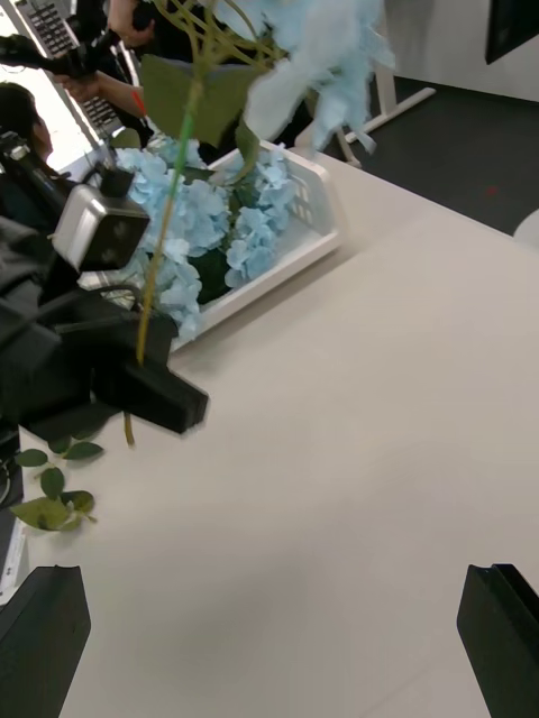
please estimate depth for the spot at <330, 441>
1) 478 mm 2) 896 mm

1)

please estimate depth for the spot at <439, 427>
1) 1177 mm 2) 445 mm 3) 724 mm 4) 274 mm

2)

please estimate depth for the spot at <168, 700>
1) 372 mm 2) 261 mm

1)

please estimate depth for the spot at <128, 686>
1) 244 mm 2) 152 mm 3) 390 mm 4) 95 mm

3)

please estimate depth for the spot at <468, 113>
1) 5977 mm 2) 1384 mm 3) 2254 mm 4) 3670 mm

3)

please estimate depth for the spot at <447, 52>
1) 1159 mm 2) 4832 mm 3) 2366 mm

3)

